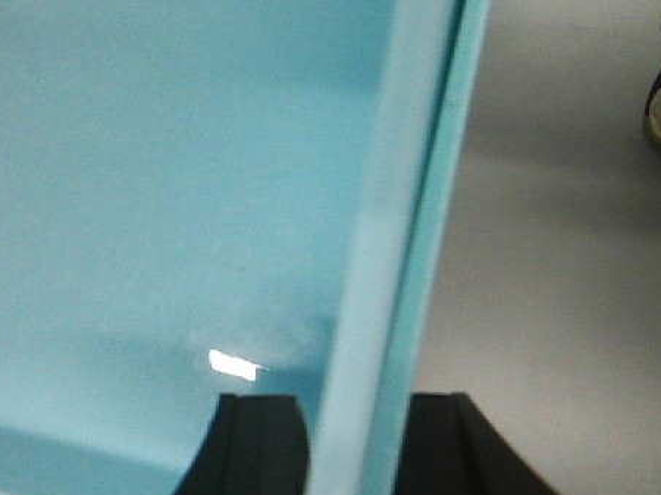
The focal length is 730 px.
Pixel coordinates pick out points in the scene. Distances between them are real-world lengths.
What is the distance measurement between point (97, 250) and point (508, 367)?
1.037m

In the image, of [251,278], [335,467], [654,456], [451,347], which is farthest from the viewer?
[451,347]

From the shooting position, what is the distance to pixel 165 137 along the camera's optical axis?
7.72 inches

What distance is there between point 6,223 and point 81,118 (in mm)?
36

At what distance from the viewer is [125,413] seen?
0.197 meters

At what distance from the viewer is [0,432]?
20.4 centimetres

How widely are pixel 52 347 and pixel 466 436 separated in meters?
0.135

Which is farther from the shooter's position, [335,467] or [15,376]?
[15,376]

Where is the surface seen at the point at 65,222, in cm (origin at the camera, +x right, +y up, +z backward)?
(-7.1, 0.7, -19.8)

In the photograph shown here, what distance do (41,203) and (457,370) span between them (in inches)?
53.04

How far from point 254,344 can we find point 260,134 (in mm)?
55

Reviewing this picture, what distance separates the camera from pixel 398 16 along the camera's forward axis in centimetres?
10.6

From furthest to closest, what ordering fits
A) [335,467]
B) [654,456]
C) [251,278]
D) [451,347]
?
[451,347] > [654,456] > [251,278] > [335,467]

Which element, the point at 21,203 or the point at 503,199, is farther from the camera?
the point at 503,199

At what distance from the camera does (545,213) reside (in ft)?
3.505

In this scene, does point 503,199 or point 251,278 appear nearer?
point 251,278

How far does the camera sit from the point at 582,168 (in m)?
1.058

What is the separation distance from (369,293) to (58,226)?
12.7cm

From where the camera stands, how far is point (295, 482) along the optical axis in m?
0.089

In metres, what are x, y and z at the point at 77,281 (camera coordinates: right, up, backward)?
(-0.067, -0.009, -0.194)

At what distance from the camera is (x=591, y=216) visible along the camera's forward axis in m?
1.033

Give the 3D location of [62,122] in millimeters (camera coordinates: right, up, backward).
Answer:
(-76, 35, -207)

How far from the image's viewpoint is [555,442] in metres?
1.032
